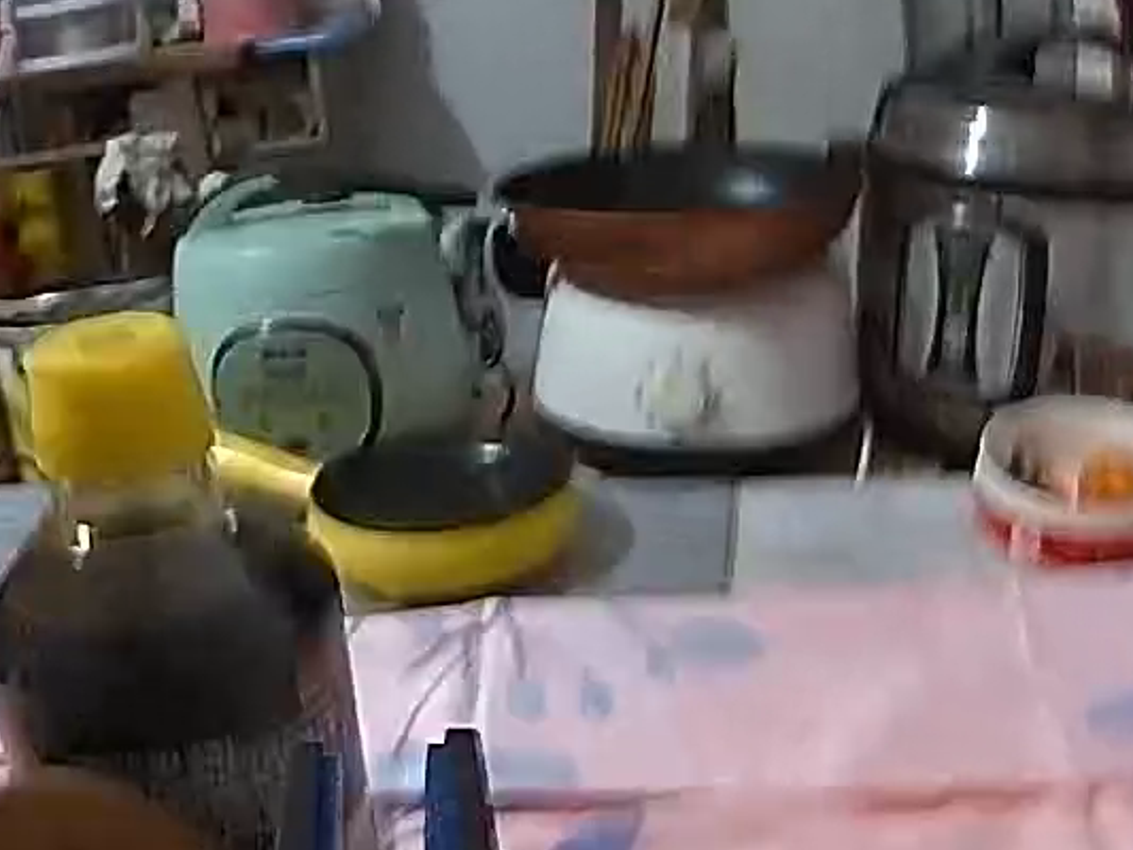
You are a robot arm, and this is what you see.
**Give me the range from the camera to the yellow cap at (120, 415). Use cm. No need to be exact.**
About 24cm.

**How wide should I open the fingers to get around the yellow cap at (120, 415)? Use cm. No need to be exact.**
About 3cm.

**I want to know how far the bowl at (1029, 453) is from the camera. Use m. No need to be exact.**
About 0.63m.

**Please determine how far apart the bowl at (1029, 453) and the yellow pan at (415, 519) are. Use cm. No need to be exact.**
About 33cm.

